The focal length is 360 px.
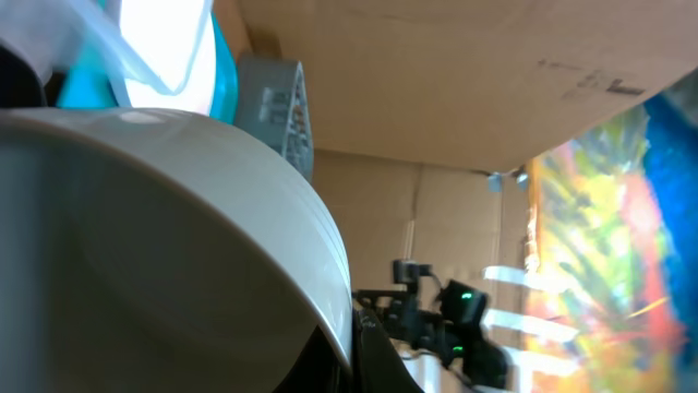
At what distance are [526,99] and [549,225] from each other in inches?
24.31

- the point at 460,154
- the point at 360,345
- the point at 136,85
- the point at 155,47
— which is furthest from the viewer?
the point at 460,154

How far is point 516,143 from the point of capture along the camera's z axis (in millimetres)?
949

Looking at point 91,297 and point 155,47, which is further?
point 155,47

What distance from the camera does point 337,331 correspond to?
0.219 feet

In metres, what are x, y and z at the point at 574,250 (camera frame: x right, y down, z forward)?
(0.751, 0.176, 1.177)

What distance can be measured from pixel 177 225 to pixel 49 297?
0.140 ft

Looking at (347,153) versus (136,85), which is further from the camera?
(347,153)

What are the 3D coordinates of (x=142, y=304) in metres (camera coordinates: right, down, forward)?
(-0.077, 0.039, 0.130)

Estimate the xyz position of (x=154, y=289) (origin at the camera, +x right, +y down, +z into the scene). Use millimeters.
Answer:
(-72, 34, 130)

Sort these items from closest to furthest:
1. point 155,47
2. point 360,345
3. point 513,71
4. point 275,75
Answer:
point 360,345
point 155,47
point 275,75
point 513,71

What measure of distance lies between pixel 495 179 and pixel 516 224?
0.537 ft

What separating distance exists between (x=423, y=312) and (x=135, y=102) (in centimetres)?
48.0

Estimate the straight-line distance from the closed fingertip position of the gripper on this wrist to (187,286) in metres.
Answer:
0.069

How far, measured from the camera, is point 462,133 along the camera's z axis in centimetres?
94.1

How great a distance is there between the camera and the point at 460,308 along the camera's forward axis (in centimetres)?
56.8

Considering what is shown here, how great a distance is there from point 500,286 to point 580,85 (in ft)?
2.281

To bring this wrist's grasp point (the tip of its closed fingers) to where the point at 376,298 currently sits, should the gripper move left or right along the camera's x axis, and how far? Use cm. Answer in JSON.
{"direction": "right", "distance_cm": 4.3}

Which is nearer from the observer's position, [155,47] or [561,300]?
[155,47]

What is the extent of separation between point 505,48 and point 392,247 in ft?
2.319

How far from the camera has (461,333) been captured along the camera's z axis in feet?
1.857

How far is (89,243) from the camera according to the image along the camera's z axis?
0.118 metres

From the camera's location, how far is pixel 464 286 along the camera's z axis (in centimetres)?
58.1

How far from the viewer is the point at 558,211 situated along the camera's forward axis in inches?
47.18

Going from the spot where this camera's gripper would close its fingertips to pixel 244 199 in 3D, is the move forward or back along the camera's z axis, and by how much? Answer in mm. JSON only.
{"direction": "back", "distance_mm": 28}

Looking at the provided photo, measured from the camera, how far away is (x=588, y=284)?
45.70 inches

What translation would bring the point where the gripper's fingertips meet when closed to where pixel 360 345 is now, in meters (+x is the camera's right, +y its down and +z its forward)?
(0.003, -0.005, -0.026)
